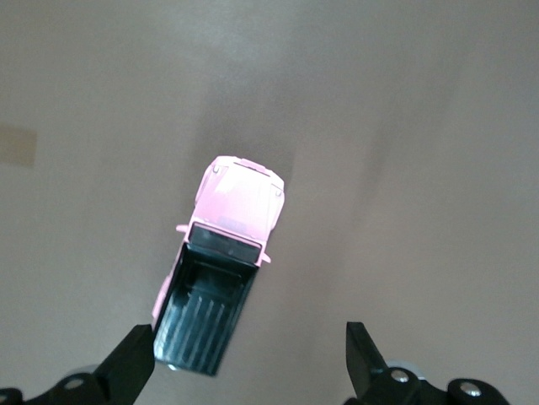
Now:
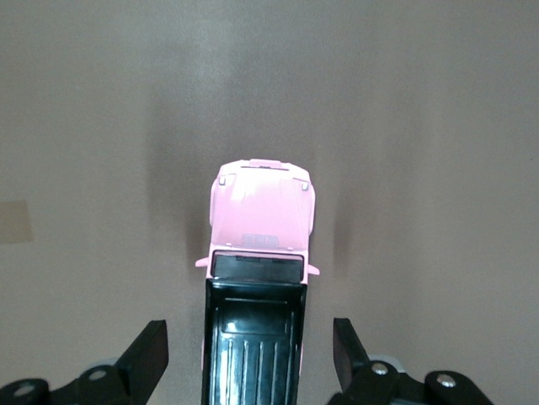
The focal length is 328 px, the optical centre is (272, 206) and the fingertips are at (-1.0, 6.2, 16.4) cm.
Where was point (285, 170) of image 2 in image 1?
[267, 175]
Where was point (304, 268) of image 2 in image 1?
[260, 254]
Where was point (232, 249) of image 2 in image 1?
[209, 224]
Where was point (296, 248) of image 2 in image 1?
[257, 238]
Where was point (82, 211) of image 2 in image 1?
[85, 155]
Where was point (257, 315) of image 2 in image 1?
[215, 279]
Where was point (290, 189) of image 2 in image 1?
[266, 192]
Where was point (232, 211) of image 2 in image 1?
[216, 195]
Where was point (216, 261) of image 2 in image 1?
[194, 230]
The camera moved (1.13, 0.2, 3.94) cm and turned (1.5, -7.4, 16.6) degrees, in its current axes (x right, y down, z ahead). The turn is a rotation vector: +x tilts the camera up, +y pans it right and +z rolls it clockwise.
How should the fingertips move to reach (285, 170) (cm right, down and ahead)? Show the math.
Same point in image 1: (267, 175)
Lens distortion: small
Corrected for the turn = (267, 175) rotated by (-1.5, 7.4, -16.6) degrees = (301, 180)
Parallax in x = 301 - 285 = 16 px
Pixels from centre = 301 - 272 = 29 px
Depth = (focal length * move right - pixels from centre * move ahead) / parallax = (328 * 1.13 - 29 * 3.94) / 16 = (370.64 - 114.26) / 16 = 256.38 / 16 = 16.0 cm
Right of the camera = (x - centre x) * depth / focal length = (285 - 272) * 16.0 / 328 = 0.6 cm
Down from the camera = (y - centre y) * depth / focal length = (170 - 206) * 16.0 / 328 = -1.8 cm
Offset = (right, down, depth) - fingertips = (0.6, -1.8, 16.0) - (-1.0, 6.2, 16.4) = (1.6, -8.0, -0.4) cm
Between the fingers? no
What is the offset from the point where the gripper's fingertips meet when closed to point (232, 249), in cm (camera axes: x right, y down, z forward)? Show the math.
Same point in image 1: (209, 224)
Lens distortion: small
Corrected for the turn = (209, 224) rotated by (-1.5, 7.4, -16.6) degrees = (260, 243)
Parallax in x = 260 - 232 = 28 px
Pixels from centre = 260 - 272 = -12 px
Depth = (focal length * move right - pixels from centre * move ahead) / parallax = (328 * 1.13 - (-12) * 3.94) / 28 = (370.64 - (-47.28)) / 28 = 417.92 / 28 = 14.9 cm
Right of the camera = (x - centre x) * depth / focal length = (232 - 272) * 14.9 / 328 = -1.8 cm
Down from the camera = (y - centre y) * depth / focal length = (249 - 206) * 14.9 / 328 = 2.0 cm
Offset = (right, down, depth) - fingertips = (-1.8, 2.0, 14.9) - (-1.0, 6.2, 16.4) = (-0.8, -4.2, -1.5) cm
Between the fingers? no
